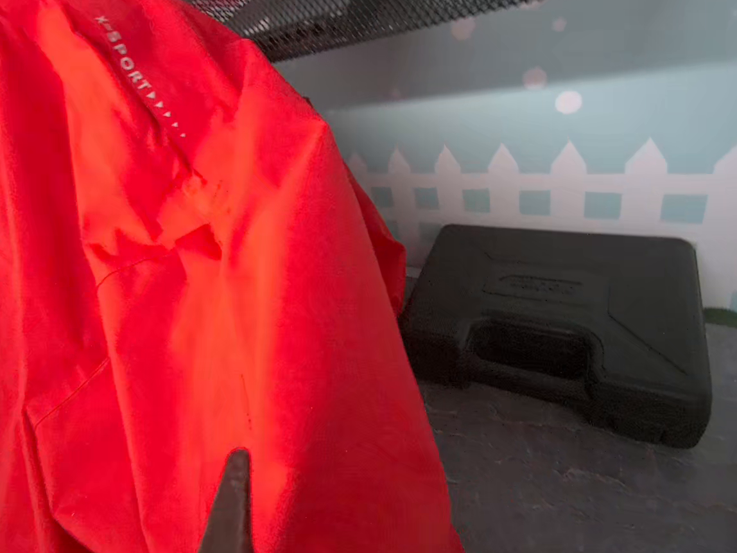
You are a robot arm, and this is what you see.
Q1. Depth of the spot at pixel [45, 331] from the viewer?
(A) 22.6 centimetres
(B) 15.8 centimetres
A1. A

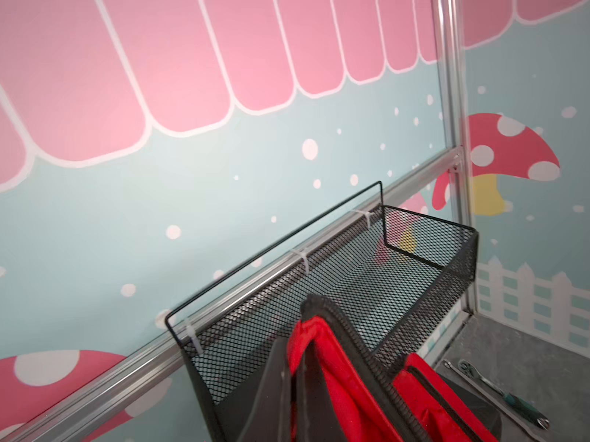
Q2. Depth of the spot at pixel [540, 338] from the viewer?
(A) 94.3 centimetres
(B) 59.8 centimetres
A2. B

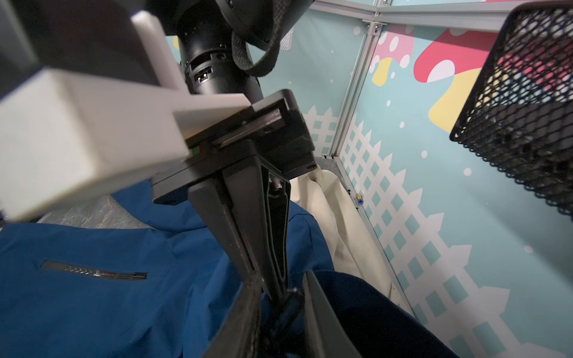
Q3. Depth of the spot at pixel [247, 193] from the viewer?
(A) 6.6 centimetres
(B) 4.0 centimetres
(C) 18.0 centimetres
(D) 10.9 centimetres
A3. D

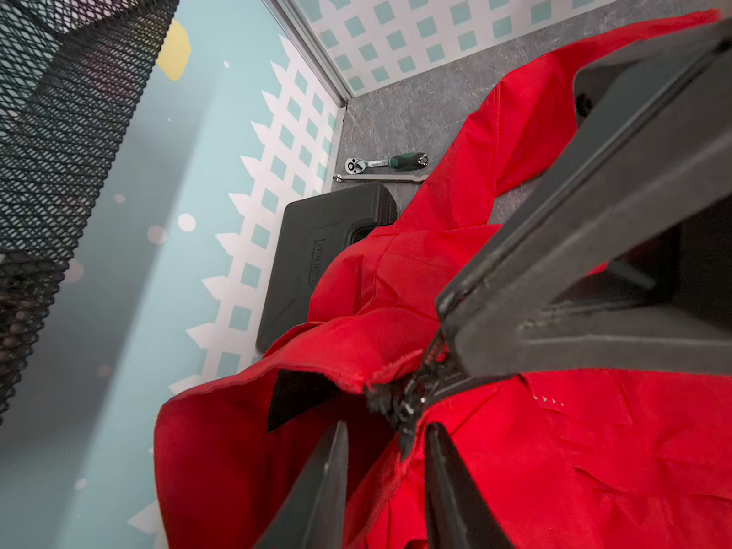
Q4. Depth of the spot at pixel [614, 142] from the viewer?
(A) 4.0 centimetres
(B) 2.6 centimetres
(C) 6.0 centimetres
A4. C

